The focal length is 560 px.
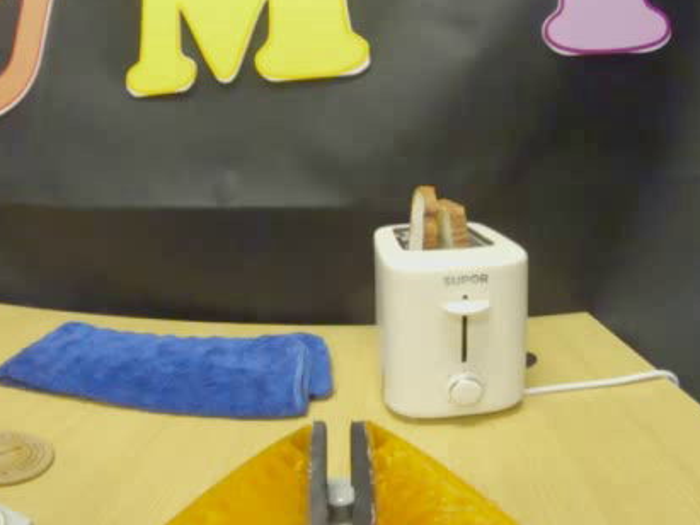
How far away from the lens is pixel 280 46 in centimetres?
62.2

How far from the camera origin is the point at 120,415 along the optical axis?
46.6cm

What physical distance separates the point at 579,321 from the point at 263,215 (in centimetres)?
41.8

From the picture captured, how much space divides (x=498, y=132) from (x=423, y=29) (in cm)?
16.0

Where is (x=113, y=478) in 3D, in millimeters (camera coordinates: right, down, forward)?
(-176, 194, 364)

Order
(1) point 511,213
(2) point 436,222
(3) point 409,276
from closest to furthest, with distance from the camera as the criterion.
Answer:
(3) point 409,276, (2) point 436,222, (1) point 511,213

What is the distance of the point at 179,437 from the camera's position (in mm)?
435

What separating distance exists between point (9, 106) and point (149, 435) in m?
0.634

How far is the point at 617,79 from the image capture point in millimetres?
523

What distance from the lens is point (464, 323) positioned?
16.64 inches

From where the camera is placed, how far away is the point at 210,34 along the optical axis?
638mm

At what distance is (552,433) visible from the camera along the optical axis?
1.332 ft

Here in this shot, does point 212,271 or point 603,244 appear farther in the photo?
point 212,271

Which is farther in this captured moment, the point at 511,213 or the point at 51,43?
the point at 51,43

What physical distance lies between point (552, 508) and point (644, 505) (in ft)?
0.206

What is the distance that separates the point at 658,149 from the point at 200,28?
59.8cm

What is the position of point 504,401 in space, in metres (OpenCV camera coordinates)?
(0.130, 0.137, 0.441)

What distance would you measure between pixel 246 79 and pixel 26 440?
0.525 meters

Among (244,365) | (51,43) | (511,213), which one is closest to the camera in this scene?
(244,365)

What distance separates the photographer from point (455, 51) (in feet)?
1.853

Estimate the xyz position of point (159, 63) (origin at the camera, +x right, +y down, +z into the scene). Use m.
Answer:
(-0.258, -0.295, 0.659)

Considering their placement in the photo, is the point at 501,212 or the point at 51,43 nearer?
the point at 501,212

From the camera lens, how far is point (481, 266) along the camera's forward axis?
40.9cm
